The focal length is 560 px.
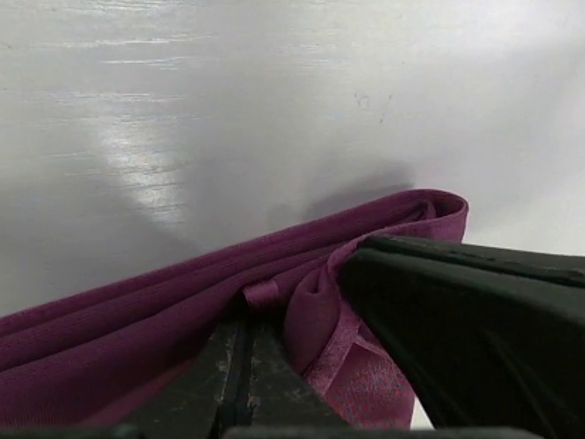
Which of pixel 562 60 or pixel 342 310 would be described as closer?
pixel 342 310

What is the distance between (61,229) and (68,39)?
0.124ft

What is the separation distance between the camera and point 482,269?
4.57 inches

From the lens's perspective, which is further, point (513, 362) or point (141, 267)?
point (141, 267)

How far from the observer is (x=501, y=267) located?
0.11m

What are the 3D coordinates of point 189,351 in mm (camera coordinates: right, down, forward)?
(-26, 33, 136)

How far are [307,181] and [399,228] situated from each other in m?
0.03

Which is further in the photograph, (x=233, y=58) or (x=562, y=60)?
(x=562, y=60)

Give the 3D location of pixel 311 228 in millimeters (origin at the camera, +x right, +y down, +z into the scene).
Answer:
(5, 2, 147)

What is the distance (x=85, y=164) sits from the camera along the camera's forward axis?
112 millimetres

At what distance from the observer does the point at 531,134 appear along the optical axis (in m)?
0.19

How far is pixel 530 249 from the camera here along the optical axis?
21.9 centimetres

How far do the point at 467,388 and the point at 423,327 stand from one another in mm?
16

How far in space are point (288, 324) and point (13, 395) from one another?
6.6cm

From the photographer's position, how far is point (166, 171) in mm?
122

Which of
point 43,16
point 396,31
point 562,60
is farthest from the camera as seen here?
point 562,60

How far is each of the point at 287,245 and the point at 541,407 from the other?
6.8 centimetres

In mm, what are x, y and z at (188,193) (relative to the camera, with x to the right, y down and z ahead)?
(-24, -6, 127)

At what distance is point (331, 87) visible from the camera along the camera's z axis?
0.14m

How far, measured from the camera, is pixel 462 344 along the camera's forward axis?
0.380ft

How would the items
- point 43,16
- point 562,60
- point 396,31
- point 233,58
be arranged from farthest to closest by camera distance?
1. point 562,60
2. point 396,31
3. point 233,58
4. point 43,16

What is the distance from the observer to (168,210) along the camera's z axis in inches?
4.97

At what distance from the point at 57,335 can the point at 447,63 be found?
4.76 inches
